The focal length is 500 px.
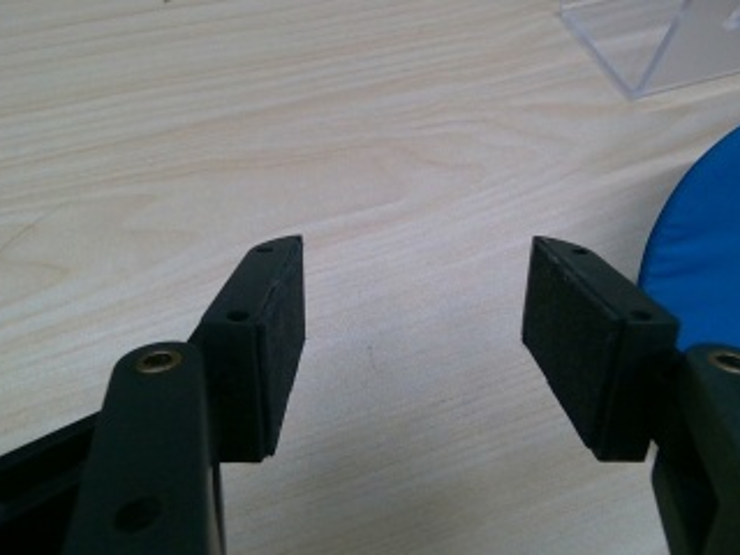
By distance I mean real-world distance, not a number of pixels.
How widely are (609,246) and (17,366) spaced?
0.191m

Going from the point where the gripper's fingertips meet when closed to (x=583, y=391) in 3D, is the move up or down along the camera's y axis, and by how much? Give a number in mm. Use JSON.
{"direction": "down", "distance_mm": 24}

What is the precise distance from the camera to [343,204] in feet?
0.586

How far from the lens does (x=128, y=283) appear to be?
164 mm

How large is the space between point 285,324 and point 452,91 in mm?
151

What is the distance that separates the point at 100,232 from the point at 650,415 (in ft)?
0.562

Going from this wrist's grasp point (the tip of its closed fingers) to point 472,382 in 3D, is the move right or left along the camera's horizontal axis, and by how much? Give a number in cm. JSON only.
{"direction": "right", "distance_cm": 2.2}

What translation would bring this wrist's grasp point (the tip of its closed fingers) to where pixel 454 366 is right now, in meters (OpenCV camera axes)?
(0.017, 0.031, 0.042)

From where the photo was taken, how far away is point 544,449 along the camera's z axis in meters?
0.137

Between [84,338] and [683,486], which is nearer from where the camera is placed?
[683,486]

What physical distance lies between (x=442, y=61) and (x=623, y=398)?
178 millimetres

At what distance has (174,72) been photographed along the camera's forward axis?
0.700ft

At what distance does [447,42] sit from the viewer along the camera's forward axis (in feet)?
0.731

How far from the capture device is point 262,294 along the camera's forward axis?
0.084 m

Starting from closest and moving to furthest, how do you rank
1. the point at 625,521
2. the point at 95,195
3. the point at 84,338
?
1. the point at 625,521
2. the point at 84,338
3. the point at 95,195

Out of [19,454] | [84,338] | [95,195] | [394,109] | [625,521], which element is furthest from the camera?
[394,109]

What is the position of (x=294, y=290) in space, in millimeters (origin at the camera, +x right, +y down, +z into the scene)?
(-15, 3, 103)

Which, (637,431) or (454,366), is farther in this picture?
(454,366)

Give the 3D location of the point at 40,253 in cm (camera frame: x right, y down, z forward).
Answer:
(-11.0, -0.8, 17.0)

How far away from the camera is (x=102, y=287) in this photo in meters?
0.163

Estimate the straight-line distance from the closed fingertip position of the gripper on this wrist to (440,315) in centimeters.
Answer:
5.4

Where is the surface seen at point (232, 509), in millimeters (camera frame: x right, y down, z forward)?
(-36, 60, 131)

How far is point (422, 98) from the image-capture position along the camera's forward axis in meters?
0.205

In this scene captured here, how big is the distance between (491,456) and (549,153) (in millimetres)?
116

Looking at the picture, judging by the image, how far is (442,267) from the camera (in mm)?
166

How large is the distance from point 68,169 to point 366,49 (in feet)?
0.426
